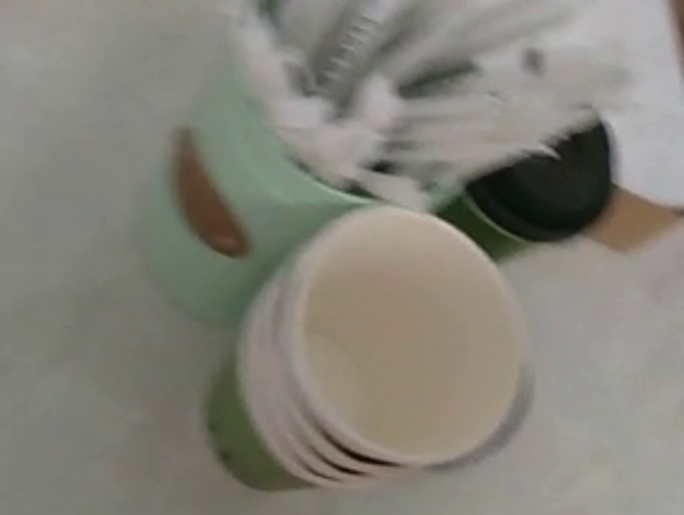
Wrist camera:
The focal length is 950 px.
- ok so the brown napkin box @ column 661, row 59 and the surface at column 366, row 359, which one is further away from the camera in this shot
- The brown napkin box @ column 661, row 59
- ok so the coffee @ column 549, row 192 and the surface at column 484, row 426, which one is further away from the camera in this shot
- The coffee @ column 549, row 192
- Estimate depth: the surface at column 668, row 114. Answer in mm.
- Around 564 millimetres
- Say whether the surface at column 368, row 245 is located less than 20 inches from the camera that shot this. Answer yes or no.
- Yes
